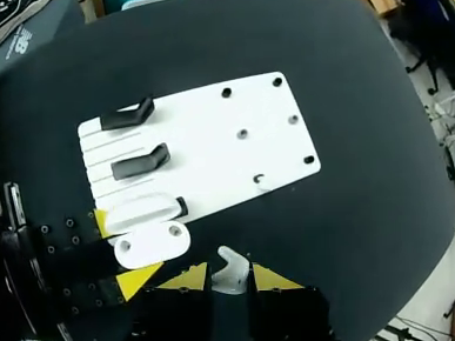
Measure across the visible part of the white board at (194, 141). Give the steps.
Actual size ≈ 15.8 cm
Edges: (179, 93), (216, 210)
Size in pixels = √((216 − 179)² + (210 − 93)²) = 123 px
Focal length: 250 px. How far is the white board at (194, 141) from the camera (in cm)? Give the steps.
Depth = focal length × actual size / size in pixels = 250 × 15.8 / 123 = 32.1 cm
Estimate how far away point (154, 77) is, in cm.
31.1
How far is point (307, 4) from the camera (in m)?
0.407
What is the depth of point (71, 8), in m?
0.432
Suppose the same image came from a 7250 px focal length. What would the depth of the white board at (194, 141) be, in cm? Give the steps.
Depth = focal length × actual size / size in pixels = 7250 × 15.8 / 123 = 931.3 cm
